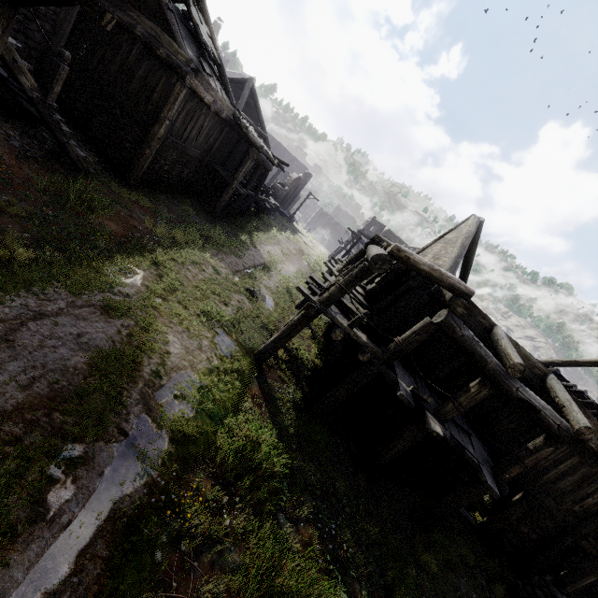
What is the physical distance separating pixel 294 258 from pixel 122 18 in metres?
16.0

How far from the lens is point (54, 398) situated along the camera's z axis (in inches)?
172

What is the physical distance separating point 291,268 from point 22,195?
14.4 metres

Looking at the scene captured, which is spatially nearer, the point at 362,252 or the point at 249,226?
the point at 362,252

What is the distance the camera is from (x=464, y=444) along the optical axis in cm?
845

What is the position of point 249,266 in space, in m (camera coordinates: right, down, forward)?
(-2.56, -1.65, 15.33)

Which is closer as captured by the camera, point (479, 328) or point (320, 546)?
point (320, 546)

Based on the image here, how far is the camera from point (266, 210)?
28.9m

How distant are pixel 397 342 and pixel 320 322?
815 centimetres

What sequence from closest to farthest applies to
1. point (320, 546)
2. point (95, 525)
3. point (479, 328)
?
point (95, 525), point (320, 546), point (479, 328)

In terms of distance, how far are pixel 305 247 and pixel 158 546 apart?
29.2 metres

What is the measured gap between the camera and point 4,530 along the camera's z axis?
3.03m

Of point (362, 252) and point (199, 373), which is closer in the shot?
point (199, 373)

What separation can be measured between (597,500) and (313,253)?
26400mm

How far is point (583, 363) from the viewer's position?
583 inches

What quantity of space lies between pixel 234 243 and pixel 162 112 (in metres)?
6.59

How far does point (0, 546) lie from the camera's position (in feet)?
9.60

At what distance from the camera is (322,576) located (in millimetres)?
5160

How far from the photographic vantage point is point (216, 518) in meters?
4.73

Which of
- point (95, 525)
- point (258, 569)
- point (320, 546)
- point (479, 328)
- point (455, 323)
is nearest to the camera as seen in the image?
point (95, 525)

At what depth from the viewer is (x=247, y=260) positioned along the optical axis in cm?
1584

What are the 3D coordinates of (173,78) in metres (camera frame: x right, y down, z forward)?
(-4.97, -8.74, 11.83)

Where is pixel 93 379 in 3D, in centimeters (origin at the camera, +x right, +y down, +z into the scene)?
(-344, 135, 501)
